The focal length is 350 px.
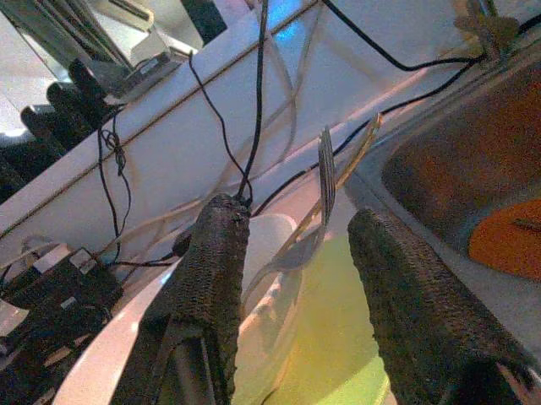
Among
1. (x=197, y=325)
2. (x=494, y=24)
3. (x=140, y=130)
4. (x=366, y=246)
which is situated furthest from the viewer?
(x=140, y=130)

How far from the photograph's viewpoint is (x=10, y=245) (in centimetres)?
61.0

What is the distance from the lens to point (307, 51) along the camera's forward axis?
0.472 metres

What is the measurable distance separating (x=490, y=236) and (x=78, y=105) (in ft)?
2.118

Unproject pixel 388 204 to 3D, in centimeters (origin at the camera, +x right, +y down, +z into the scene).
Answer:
(10.4, 0.0, 30.9)

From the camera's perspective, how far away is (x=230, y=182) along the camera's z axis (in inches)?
21.26

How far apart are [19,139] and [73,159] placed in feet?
0.565

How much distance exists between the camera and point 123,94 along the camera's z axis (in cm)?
46.0

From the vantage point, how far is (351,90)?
19.72 inches

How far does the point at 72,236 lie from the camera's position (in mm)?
590

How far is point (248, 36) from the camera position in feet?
1.510

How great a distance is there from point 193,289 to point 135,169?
52.1 centimetres

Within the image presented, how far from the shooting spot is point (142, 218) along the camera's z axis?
1.880 feet

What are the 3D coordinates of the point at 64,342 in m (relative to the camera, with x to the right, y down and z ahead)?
(-0.293, 0.194, 0.478)

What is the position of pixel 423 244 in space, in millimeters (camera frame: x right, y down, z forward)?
(34, 9, 79)

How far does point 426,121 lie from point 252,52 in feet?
0.812

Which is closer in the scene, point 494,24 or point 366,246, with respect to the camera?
point 366,246

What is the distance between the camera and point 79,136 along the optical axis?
23.14 inches

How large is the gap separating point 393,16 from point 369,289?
49.1 centimetres

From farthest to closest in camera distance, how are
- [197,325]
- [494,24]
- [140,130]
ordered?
1. [140,130]
2. [494,24]
3. [197,325]

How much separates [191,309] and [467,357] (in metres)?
0.047

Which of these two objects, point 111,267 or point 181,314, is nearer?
point 181,314

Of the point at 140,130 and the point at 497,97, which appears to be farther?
the point at 140,130
